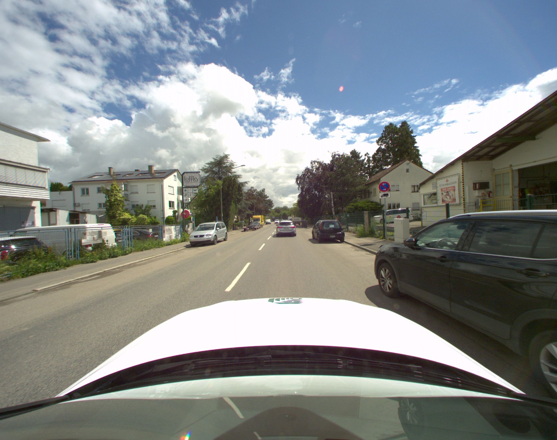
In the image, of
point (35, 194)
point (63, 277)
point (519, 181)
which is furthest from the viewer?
point (35, 194)

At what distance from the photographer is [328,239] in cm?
1369

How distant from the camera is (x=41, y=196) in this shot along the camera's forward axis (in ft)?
54.8

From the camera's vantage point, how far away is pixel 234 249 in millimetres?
11091

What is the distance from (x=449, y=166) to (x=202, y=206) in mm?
29868

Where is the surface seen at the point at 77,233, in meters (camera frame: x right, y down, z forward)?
(-8.73, 0.61, 8.86)

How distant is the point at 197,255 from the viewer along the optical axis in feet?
32.5

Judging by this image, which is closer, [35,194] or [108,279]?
[108,279]

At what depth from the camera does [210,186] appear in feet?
106

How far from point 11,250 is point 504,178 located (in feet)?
84.6

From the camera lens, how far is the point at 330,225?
1324 cm

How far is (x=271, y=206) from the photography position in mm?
73975

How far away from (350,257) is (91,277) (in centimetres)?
892

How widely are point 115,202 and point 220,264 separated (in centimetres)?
3412

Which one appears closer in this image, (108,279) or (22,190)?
(108,279)

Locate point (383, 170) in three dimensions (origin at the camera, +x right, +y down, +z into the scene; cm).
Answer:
(1948, -915, 4010)

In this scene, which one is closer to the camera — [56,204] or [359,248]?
[359,248]

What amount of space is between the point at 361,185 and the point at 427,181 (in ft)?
62.0

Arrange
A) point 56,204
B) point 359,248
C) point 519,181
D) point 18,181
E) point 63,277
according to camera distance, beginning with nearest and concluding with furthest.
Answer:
1. point 63,277
2. point 359,248
3. point 519,181
4. point 18,181
5. point 56,204

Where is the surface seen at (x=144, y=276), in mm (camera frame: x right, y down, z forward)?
(-4132, 1698, 6256)

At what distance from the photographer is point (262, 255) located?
880 cm

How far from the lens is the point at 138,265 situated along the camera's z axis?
27.0ft

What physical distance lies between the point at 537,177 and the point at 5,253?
29543 mm
